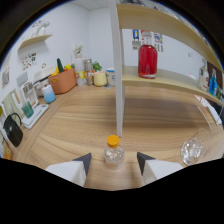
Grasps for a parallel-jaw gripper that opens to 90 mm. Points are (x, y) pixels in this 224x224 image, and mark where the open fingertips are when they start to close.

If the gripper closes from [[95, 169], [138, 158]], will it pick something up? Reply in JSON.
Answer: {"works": false, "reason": "misses"}

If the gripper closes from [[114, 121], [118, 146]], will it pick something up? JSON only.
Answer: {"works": false, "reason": "finger_hits_object"}

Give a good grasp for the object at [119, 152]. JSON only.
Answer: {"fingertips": [[98, 149], [131, 149]]}

